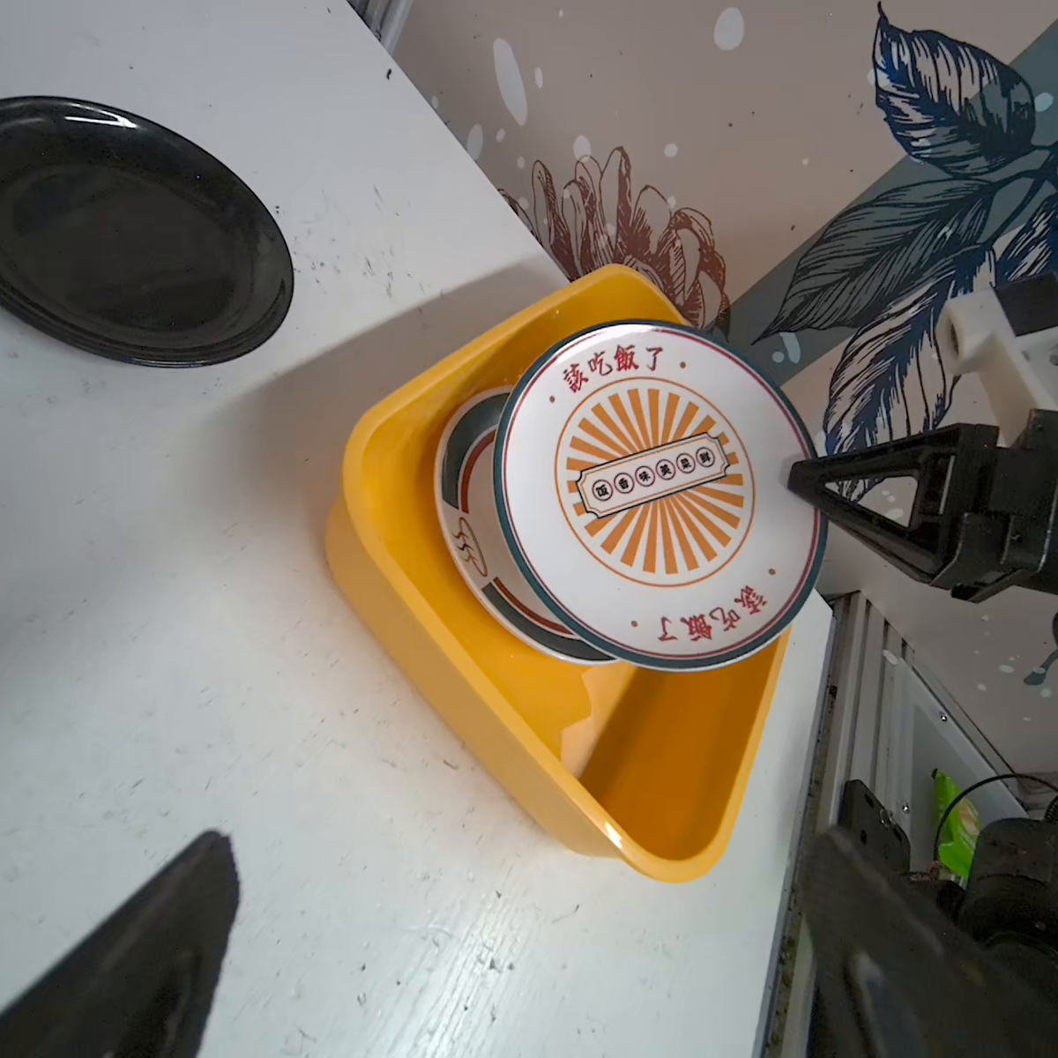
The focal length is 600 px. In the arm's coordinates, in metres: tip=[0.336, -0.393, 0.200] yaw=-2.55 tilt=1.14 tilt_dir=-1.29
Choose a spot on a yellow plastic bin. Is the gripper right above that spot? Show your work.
Yellow plastic bin: pixel (648, 806)
Where the gripper would land: (241, 909)
Offset right in the picture ≈ 0.187 m
Offset up in the picture ≈ 0.043 m
Picture right, in the arm's axes = (cos(yaw), sin(yaw)) = (cos(-2.55), sin(-2.55)) = (-0.830, -0.558)
Picture up, in the arm's axes = (-sin(yaw), cos(yaw)) = (0.558, -0.830)
Move = offset right * picture right + offset up * picture up = 0.187 * (-0.830, -0.558) + 0.043 * (0.558, -0.830) = (-0.131, -0.140) m
Goal = tip + move = (0.336, -0.393) + (-0.131, -0.140) = (0.205, -0.533) m
Length of the move = sqrt((-0.131)^2 + (-0.140)^2) = 0.192 m
Lined up (within 0.02 m)? 0.192 >= 0.02, so no
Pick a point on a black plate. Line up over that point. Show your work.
Black plate: pixel (90, 214)
Where the gripper would land: (241, 909)
Offset right in the picture ≈ -0.139 m
Offset up in the picture ≈ 0.273 m
Picture right, in the arm's axes = (cos(yaw), sin(yaw)) = (cos(-2.55), sin(-2.55)) = (-0.830, -0.558)
Picture up, in the arm's axes = (-sin(yaw), cos(yaw)) = (0.558, -0.830)
Move = offset right * picture right + offset up * picture up = -0.139 * (-0.830, -0.558) + 0.273 * (0.558, -0.830) = (0.268, -0.149) m
Goal = tip + move = (0.336, -0.393) + (0.268, -0.149) = (0.604, -0.542) m
Length of the move = sqrt(0.268^2 + (-0.149)^2) = 0.307 m
Lined up before moving (within 0.02 m)? 0.307 >= 0.02, so no
